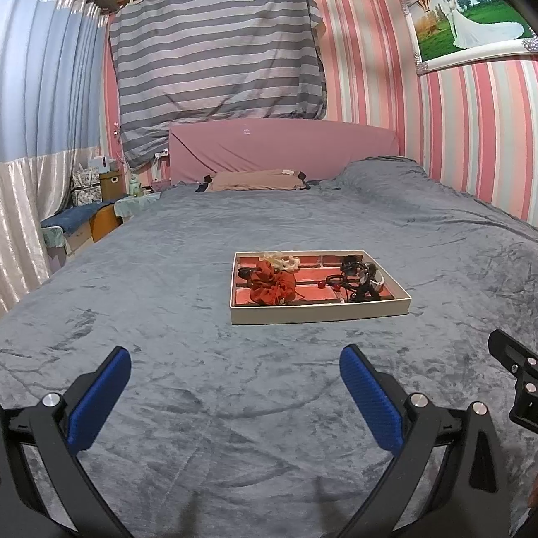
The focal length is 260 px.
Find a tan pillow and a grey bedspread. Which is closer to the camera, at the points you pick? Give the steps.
Tan pillow: at (268, 180), depth ≈ 178.8 cm
Grey bedspread: at (231, 432), depth ≈ 24.1 cm
Comparison: 24.1 < 178.8
Closer: grey bedspread
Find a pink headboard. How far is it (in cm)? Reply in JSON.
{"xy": [319, 148], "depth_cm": 181.6}
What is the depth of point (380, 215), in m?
1.01
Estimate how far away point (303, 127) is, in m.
1.79
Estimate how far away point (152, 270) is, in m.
0.62
